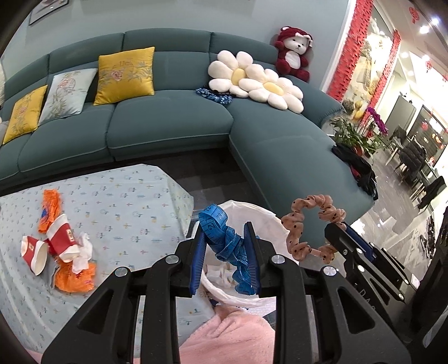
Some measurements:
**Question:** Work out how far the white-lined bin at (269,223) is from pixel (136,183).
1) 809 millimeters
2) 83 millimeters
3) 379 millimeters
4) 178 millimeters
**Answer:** 3

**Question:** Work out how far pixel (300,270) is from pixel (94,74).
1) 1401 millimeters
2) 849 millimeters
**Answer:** 1

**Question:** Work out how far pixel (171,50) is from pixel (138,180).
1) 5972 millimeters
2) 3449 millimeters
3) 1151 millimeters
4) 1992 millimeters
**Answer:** 3

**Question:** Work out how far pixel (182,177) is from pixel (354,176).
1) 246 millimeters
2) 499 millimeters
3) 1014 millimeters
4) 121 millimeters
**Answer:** 3

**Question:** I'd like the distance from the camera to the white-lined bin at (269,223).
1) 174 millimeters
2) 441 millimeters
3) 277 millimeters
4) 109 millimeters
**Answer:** 2

